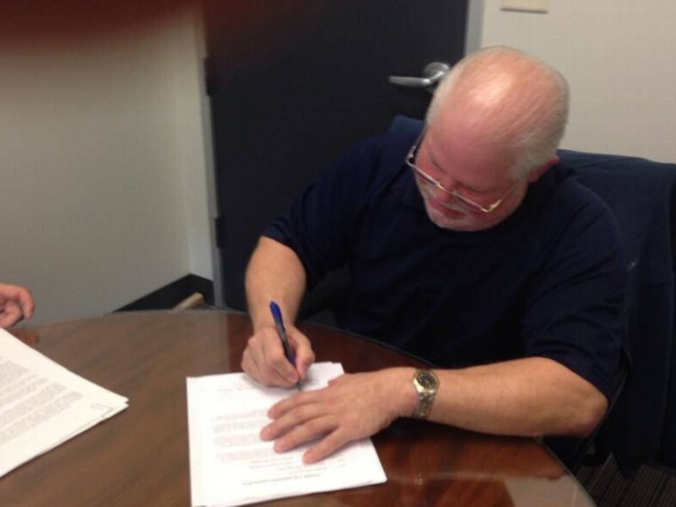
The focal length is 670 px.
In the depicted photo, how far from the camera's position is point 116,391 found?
0.90 m

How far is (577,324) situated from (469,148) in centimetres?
30

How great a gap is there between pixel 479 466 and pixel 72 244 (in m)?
1.71

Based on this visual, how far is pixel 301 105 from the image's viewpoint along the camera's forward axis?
2.10m

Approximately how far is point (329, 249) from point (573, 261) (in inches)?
17.9

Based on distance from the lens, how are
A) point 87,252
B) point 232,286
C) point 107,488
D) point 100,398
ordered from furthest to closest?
1. point 232,286
2. point 87,252
3. point 100,398
4. point 107,488

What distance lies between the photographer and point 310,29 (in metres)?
1.68

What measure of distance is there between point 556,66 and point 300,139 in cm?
86

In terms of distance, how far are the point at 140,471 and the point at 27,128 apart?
0.42 metres

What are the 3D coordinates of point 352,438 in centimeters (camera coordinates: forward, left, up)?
(79, -2, -22)

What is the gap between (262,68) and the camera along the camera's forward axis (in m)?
2.15

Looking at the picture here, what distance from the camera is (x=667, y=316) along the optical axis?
124 cm

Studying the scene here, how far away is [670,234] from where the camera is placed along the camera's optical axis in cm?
121

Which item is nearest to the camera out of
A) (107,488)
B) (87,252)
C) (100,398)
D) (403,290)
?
(107,488)

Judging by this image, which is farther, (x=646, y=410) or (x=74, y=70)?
(x=646, y=410)

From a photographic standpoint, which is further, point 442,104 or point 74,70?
point 442,104

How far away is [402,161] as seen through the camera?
1.22m

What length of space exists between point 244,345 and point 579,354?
1.62ft

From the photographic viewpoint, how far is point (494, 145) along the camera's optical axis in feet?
3.16

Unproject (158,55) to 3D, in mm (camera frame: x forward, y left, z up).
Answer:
(229, 61, 67)

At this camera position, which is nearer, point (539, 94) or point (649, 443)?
point (539, 94)

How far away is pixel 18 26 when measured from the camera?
8.1 inches

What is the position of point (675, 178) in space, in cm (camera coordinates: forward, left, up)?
(118, -60, 13)
